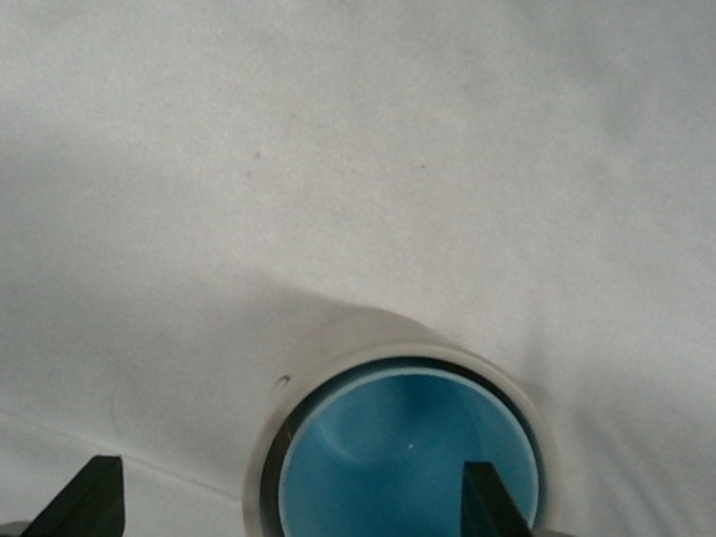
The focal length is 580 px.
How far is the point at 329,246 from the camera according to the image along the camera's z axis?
0.794 ft

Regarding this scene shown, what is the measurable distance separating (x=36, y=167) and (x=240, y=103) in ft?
0.284

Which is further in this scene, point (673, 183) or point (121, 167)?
point (673, 183)

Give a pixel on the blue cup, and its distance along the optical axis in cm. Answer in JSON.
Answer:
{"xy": [401, 500], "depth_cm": 21.4}

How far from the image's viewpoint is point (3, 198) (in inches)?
8.90

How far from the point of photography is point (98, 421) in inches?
9.34

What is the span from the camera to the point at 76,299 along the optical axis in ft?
0.763

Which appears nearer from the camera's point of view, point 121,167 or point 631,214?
point 121,167

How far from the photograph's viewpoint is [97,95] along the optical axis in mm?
227

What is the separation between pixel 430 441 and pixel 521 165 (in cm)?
12.1

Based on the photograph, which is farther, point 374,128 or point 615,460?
point 615,460

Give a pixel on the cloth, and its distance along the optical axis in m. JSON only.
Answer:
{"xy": [295, 130], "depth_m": 0.236}

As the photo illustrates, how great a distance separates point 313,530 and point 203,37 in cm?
18.8

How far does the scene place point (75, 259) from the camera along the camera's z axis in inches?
9.10

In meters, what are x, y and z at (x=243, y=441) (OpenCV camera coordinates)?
(-0.049, 0.074, 0.245)

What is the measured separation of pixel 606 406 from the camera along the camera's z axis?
26.0cm

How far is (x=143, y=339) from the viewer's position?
23.7 centimetres

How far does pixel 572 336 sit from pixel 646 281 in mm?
41

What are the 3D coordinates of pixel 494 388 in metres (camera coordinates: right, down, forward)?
(0.044, 0.038, 0.186)

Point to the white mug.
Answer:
(362,342)
